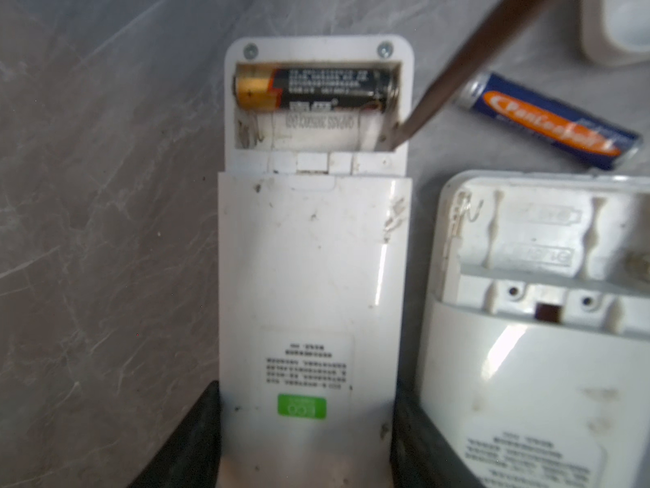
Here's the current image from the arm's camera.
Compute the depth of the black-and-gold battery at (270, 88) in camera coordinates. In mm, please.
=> About 76 millimetres.
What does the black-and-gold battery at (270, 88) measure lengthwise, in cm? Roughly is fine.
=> close to 5 centimetres
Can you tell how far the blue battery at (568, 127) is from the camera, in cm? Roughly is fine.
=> That's 7 centimetres.
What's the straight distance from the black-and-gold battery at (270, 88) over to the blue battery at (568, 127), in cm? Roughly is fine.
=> It's about 8 centimetres.
